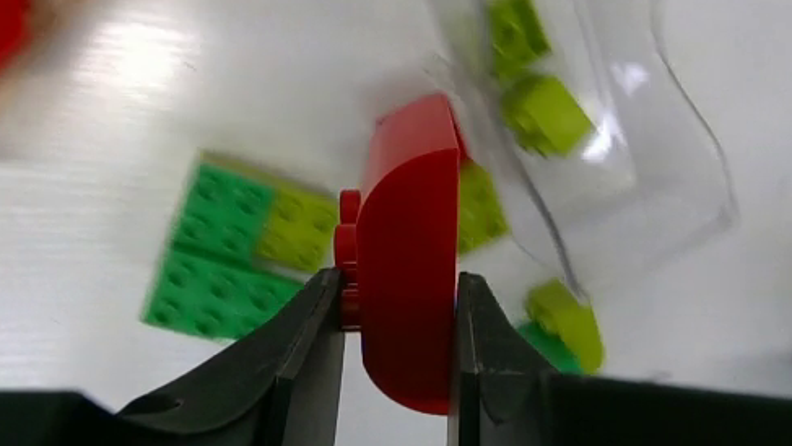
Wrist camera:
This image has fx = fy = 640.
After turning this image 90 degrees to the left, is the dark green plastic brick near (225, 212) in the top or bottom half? bottom
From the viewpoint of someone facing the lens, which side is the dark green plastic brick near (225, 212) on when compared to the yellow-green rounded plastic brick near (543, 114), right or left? right
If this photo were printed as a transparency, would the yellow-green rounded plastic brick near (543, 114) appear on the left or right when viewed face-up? right
